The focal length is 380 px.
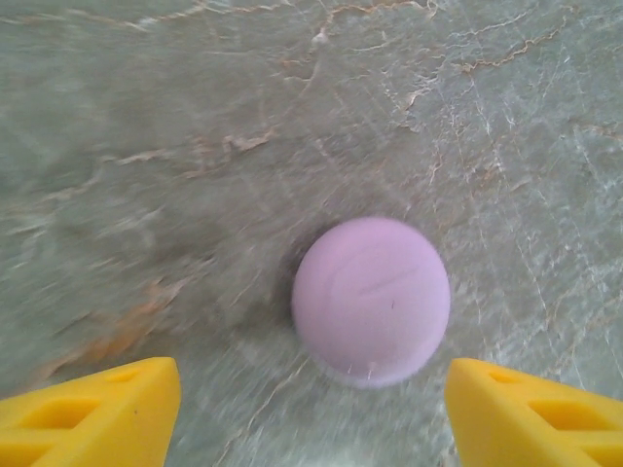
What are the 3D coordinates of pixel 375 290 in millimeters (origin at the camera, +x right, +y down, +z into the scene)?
(19, 16, 106)

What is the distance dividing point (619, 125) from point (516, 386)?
161 millimetres

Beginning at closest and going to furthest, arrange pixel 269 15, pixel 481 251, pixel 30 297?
1. pixel 30 297
2. pixel 269 15
3. pixel 481 251

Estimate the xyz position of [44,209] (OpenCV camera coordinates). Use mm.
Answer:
(-68, -6, 98)

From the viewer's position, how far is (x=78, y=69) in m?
0.101

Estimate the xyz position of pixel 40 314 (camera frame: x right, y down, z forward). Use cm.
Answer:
(-6.8, 2.1, 9.7)

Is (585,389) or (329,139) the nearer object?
(329,139)

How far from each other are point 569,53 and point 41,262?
0.210 m

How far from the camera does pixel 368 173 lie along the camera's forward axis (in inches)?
5.08

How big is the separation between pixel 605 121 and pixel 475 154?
2.99 inches

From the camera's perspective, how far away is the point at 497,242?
0.481ft

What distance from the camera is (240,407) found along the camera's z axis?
113 mm

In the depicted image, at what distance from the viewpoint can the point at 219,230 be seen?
0.112 m

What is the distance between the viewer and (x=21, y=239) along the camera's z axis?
9.6 centimetres

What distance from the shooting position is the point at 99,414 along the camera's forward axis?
6.4 cm

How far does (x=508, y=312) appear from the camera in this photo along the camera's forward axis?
14.7cm

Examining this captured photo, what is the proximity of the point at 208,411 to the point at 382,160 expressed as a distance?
0.315 ft

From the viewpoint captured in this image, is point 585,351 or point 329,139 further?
point 585,351

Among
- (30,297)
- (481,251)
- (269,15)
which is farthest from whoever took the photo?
(481,251)

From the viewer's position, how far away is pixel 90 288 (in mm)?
101

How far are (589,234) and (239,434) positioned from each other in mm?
161

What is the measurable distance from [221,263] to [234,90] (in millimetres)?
52

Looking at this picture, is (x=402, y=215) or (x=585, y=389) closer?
(x=402, y=215)
